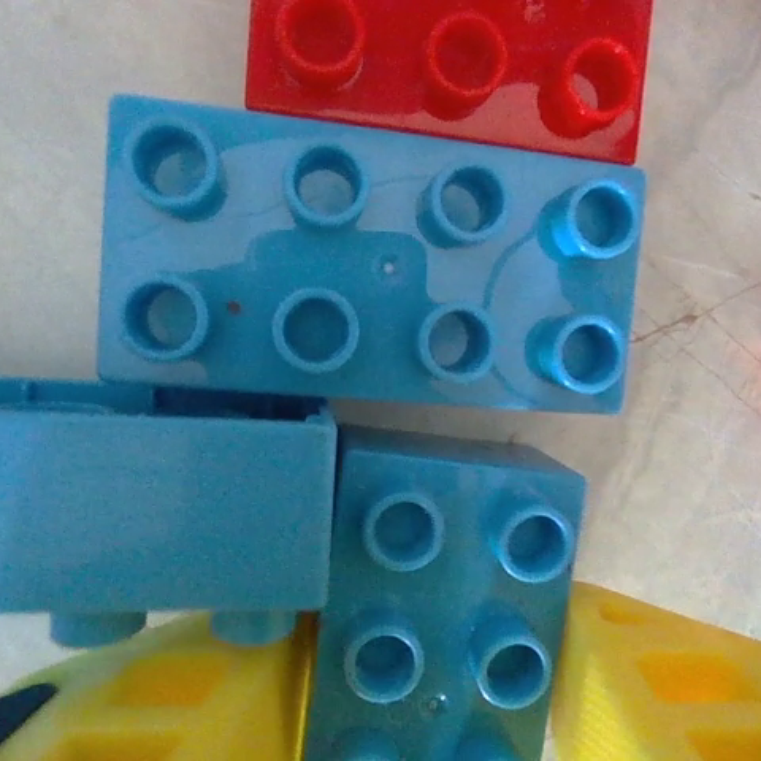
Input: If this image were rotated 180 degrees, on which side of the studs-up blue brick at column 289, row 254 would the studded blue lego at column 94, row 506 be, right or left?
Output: right
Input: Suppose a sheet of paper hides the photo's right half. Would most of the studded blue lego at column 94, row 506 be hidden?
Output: no
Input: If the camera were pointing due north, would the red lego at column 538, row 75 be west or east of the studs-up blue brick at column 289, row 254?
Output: east
